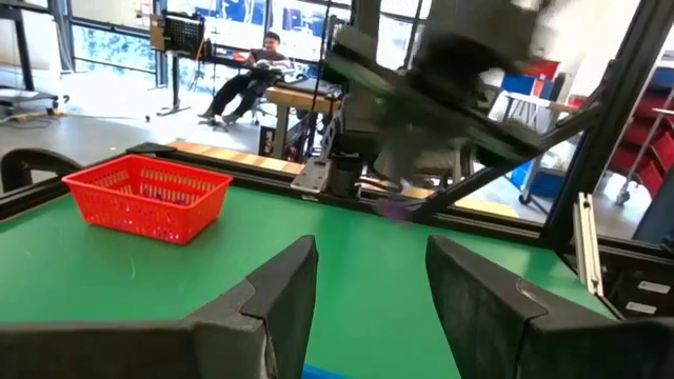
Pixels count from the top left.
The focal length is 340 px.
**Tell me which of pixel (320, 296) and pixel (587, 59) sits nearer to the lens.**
Pixel (320, 296).

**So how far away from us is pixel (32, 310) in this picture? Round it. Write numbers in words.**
Twenty-eight centimetres.

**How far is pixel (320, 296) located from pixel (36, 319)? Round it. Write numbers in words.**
Twenty-four centimetres.

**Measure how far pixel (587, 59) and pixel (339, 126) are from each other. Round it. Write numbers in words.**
Three hundred fifty-seven centimetres.

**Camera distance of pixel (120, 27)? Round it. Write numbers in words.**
Three hundred seventy-nine centimetres.

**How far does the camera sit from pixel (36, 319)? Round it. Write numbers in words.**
Twenty-seven centimetres.

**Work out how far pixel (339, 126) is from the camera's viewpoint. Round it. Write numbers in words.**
Fifty-four centimetres.

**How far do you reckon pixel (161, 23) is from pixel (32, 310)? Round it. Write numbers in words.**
Three hundred ninety-one centimetres.

